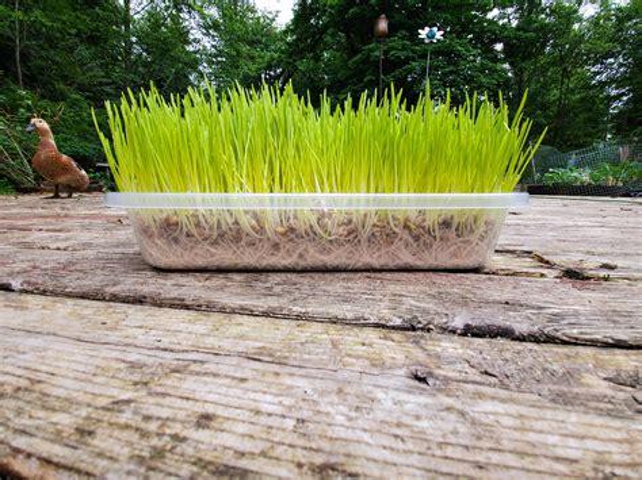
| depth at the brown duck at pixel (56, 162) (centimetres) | 225.4 |
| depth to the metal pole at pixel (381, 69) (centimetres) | 253.0 |
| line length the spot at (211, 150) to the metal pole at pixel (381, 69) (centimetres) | 203.2 |
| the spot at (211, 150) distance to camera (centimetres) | 75.5 |
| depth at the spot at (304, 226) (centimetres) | 75.2 |
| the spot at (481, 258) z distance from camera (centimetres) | 78.2 |
